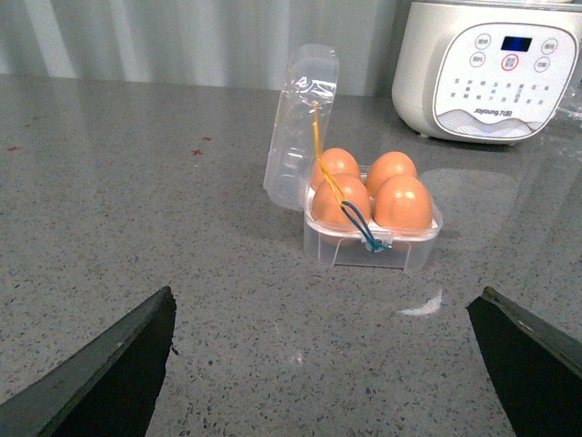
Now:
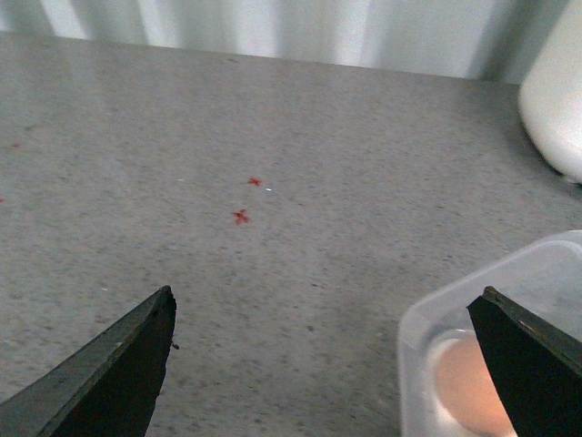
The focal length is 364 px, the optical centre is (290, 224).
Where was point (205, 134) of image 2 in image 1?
[171, 120]
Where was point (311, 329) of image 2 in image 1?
[241, 192]
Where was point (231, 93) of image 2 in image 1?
[190, 102]
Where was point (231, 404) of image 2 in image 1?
[188, 218]
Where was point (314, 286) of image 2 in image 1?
[244, 177]
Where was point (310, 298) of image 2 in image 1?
[242, 181]
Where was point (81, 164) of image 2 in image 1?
[79, 134]
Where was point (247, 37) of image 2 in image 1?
[203, 71]
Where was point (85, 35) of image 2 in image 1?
[75, 75]
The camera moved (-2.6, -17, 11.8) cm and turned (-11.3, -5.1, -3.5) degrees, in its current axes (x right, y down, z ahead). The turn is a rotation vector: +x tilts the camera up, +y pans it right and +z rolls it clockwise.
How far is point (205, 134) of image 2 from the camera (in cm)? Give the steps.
In image 1: (171, 120)
Lens distortion: small
Without the rotation = (171, 120) rotated by (11.3, 5.1, 3.5) degrees = (207, 34)
Disparity in y = 34 - 134 = -100 px
Pixels from centre = 34 - 224 = -190 px
Depth = (focal length * move down - pixels from centre * move ahead) / disparity = (364 * (-17) - (-190) * 11.8) / (-100) = (-6188 - (-2242)) / (-100) = -3946 / (-100) = 39.5 cm
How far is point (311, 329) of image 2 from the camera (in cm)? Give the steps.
In image 1: (241, 192)
Lens distortion: small
Without the rotation = (241, 192) rotated by (11.3, 5.1, 3.5) degrees = (277, 116)
Disparity in y = 116 - 329 = -213 px
Pixels from centre = 116 - 224 = -108 px
Depth = (focal length * move down - pixels from centre * move ahead) / disparity = (364 * (-17) - (-108) * 11.8) / (-213) = (-6188 - (-1274.4)) / (-213) = -4913.6 / (-213) = 23.1 cm
